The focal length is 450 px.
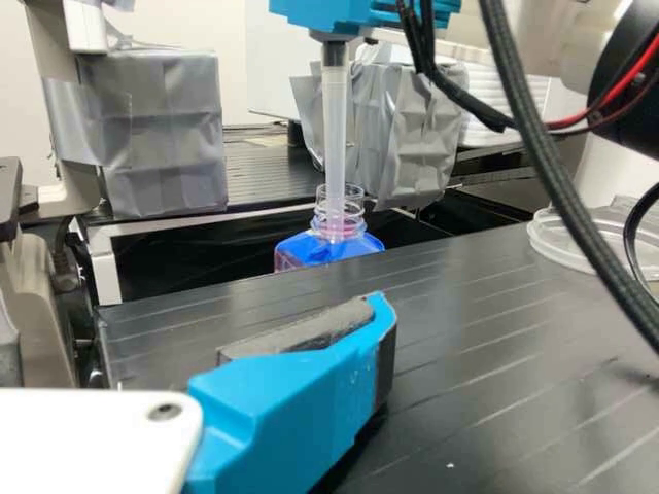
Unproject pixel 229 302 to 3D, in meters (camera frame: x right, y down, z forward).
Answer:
(-0.052, 0.028, 0.233)

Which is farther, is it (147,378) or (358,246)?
(358,246)

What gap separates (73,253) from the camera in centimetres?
37.0

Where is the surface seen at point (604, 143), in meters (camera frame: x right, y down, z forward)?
(0.401, -0.152, 0.663)

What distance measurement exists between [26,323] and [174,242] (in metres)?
0.34

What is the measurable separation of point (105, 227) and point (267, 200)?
0.13 metres

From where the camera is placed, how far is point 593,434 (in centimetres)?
15.4

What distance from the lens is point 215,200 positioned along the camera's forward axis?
14.15 inches

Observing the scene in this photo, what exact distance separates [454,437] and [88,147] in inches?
11.41

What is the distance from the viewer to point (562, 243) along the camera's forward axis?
33.9cm

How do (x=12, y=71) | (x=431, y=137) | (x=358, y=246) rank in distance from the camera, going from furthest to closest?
1. (x=12, y=71)
2. (x=431, y=137)
3. (x=358, y=246)

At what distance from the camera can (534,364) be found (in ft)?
0.62

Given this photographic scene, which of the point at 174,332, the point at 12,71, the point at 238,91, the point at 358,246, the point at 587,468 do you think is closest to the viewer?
the point at 587,468

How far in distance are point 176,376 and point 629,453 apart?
0.16 m

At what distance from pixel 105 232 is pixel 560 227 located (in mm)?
347

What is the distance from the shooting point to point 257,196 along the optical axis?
16.31 inches

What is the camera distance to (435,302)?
9.39 inches

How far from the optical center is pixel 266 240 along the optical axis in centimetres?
68.5

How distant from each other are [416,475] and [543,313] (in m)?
0.13

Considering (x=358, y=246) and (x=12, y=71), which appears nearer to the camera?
(x=358, y=246)

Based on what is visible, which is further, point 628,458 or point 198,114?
point 198,114

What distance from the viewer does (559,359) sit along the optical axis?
7.64 inches

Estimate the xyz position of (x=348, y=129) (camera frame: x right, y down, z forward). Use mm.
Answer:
(18, -115, 438)
